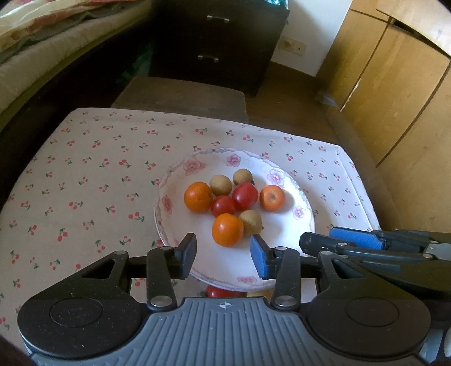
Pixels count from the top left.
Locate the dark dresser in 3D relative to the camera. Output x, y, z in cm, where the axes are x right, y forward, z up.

(-3.5, 74.5, 63.9)

